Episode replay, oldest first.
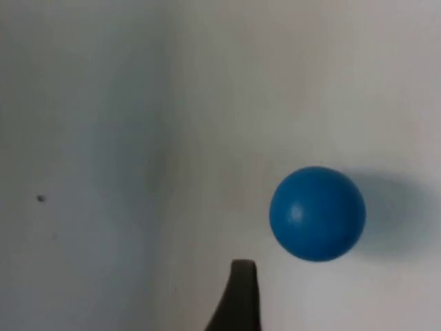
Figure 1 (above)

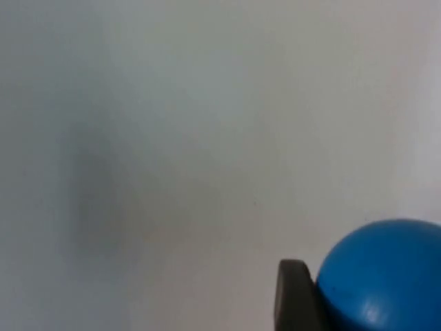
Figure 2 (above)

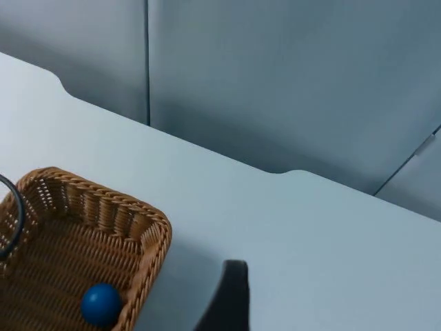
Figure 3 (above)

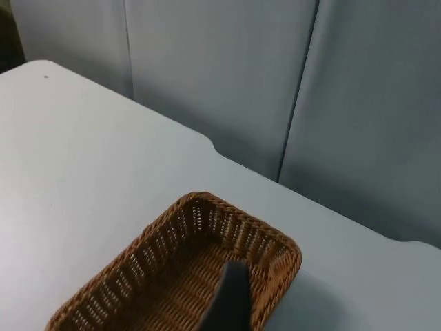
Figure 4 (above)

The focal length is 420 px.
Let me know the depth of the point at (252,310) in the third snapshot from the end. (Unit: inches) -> 6.2
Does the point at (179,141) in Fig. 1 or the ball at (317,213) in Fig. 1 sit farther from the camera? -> point at (179,141) in Fig. 1
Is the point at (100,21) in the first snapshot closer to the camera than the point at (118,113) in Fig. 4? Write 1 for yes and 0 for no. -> 1
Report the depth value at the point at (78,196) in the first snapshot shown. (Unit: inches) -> 9.2
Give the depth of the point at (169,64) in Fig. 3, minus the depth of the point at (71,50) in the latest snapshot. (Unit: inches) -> -14.4
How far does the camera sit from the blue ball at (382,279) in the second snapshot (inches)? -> 3.7
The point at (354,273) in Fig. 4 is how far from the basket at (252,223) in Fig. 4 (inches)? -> 7.1
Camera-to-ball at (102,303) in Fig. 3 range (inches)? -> 18.6
